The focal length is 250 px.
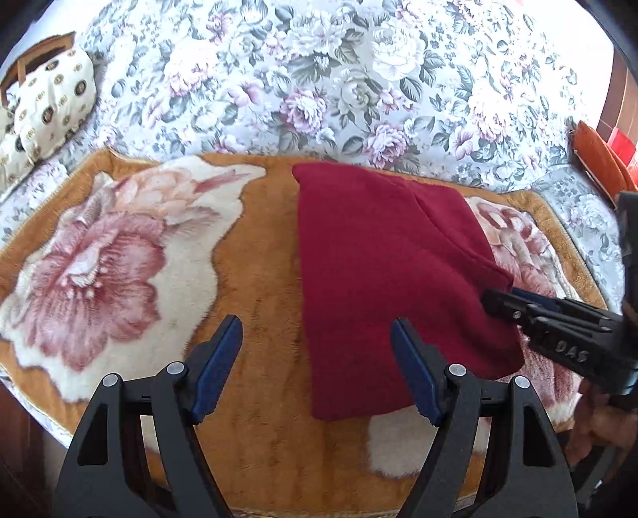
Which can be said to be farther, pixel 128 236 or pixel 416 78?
pixel 416 78

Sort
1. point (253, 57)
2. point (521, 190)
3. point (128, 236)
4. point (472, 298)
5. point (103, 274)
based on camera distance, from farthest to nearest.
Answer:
point (521, 190), point (253, 57), point (128, 236), point (103, 274), point (472, 298)

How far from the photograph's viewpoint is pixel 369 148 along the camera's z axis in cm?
37.6

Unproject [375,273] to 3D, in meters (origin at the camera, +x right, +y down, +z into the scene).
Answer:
(0.043, 0.007, 0.174)

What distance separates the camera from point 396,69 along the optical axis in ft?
0.992

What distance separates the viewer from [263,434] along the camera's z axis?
5.46 inches

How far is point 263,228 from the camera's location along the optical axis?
269mm

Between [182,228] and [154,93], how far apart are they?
32.8cm

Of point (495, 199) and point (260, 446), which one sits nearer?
point (260, 446)

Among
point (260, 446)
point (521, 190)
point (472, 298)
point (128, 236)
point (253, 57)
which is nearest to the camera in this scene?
point (260, 446)

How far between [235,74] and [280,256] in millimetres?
336

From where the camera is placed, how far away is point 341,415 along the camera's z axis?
131 mm

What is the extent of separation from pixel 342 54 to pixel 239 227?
0.331 m

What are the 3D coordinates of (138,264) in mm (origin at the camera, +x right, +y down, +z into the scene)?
(-191, 1, 217)

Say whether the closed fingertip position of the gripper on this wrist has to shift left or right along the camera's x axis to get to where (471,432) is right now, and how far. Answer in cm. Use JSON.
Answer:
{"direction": "right", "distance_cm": 4.2}

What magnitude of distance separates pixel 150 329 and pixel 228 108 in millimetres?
359

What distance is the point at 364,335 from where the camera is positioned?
0.153 meters

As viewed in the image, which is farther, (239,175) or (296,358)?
(239,175)

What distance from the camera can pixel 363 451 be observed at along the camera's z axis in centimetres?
13.5

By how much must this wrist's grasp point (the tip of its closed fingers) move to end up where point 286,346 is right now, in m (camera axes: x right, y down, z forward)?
(-0.022, 0.030, 0.054)

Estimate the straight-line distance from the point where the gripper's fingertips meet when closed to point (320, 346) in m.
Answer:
0.032

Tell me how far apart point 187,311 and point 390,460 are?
205 mm

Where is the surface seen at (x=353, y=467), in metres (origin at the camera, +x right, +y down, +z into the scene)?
(0.026, 0.142, 0.127)

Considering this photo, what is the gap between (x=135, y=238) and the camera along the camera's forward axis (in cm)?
23.7

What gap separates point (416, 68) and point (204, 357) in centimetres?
47.7

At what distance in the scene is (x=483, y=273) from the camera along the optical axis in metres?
0.177

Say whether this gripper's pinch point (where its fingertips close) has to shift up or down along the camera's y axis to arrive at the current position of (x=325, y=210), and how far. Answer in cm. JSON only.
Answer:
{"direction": "up", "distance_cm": 8.1}
